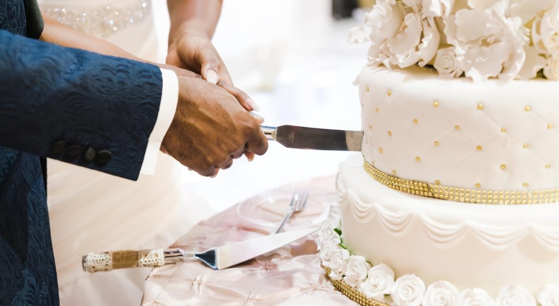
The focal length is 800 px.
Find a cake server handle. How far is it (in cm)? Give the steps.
Location: (131, 258)
Edge pixels: (82, 263), (191, 255)
Size in the image = √((191 − 82)² + (263 − 255)²) = 109 px
Physical size ≈ 12.0 cm
Depth = focal length × physical size / size in the image = 800 × 12.0 / 109 = 88.1 cm
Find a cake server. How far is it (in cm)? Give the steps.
Location: (179, 254)
Edge pixels: (82, 265), (316, 229)
Size in the image = √((316 − 82)² + (265 − 229)²) = 237 px
Physical size ≈ 26.1 cm
Depth = focal length × physical size / size in the image = 800 × 26.1 / 237 = 88.1 cm
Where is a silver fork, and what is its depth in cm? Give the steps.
Location: (293, 208)
Edge pixels: (273, 234), (306, 189)
Size in the image = √((306 − 273)² + (234 − 189)²) = 56 px
Physical size ≈ 7.4 cm
Depth = focal length × physical size / size in the image = 800 × 7.4 / 56 = 105.7 cm
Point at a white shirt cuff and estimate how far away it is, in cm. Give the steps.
Location: (161, 120)
Edge pixels: (147, 173), (173, 72)
Size in the image = √((173 − 147)² + (173 − 72)²) = 104 px
Physical size ≈ 9.4 cm
Depth = focal length × physical size / size in the image = 800 × 9.4 / 104 = 72.3 cm
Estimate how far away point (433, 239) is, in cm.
72.7
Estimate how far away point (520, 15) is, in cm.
68.8
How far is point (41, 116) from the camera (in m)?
0.666
